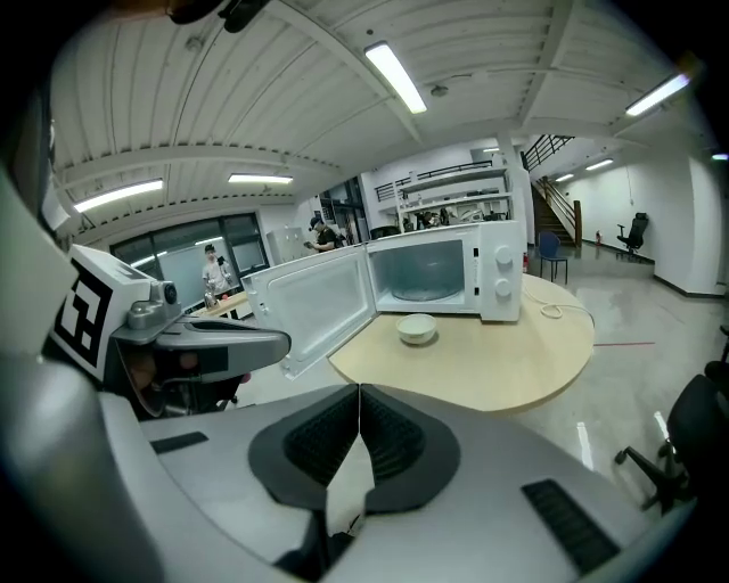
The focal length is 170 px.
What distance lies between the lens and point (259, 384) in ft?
4.759

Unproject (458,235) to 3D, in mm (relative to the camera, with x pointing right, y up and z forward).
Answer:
(247, 170, 384)

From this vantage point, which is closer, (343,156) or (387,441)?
(387,441)

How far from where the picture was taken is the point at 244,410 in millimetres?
60

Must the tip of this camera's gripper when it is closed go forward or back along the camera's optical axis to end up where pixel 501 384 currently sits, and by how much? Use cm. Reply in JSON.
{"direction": "forward", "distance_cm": 12.9}

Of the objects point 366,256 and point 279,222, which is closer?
point 366,256

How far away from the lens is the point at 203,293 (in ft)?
9.964

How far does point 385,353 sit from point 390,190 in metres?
5.970

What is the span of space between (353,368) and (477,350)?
284 millimetres

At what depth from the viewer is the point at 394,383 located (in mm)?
316

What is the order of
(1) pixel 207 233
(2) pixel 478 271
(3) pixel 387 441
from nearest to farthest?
(3) pixel 387 441 → (2) pixel 478 271 → (1) pixel 207 233

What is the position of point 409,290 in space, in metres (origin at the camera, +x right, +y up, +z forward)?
(0.184, 0.043, 0.635)

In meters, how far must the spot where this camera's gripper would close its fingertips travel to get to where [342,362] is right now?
0.323

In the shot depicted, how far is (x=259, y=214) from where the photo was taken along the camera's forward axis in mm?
3827

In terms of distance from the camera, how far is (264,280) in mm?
307

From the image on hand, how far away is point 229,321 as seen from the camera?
0.146 m

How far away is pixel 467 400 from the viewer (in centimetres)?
23.5

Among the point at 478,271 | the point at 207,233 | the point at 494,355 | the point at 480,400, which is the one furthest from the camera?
the point at 207,233

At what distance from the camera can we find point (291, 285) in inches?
13.93

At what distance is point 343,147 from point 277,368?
3748mm

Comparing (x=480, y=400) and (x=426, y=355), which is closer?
(x=480, y=400)

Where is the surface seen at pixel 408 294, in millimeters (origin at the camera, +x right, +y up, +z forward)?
(173, 29, 610)

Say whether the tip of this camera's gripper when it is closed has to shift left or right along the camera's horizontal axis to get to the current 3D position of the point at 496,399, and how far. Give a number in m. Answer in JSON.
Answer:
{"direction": "right", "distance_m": 0.227}

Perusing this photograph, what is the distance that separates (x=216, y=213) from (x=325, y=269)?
464.4cm

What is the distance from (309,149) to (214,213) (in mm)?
2623

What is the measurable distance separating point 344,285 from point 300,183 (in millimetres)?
4489

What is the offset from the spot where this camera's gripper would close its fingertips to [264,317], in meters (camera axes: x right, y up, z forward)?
(-0.179, 0.024, 0.203)
